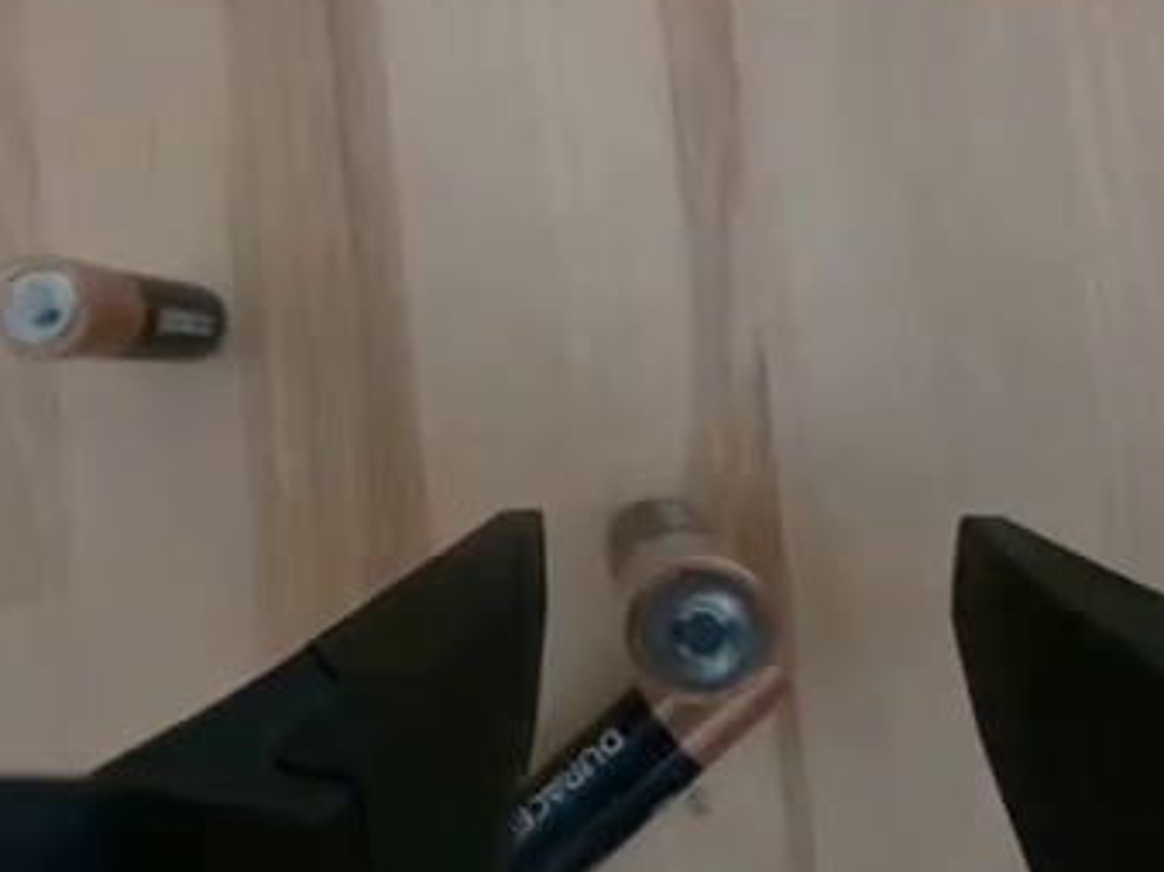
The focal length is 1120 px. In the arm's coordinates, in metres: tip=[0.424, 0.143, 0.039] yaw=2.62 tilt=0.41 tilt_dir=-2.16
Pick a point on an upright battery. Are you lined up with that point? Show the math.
Upright battery: pixel (681, 633)
Spot straight below the gripper: (725, 510)
Gap right in the picture ≈ -0.008 m
Gap up in the picture ≈ -0.006 m
Picture right, in the arm's axes = (cos(yaw), sin(yaw)) = (cos(2.62), sin(2.62)) = (-0.867, 0.498)
Picture up, in the arm's axes = (-sin(yaw), cos(yaw)) = (-0.498, -0.867)
Move = gap right · picture right + gap up · picture up = -0.008 · (-0.867, 0.498) + (-0.006) · (-0.498, -0.867) = (0.010, 0.001) m
New position = tip + move = (0.424, 0.143) + (0.010, 0.001) = (0.434, 0.144) m
Length of the move = √(0.010² + 0.001²) = 0.010 m
Lined up (within 0.02 m)? 0.010 < 0.02, so yes
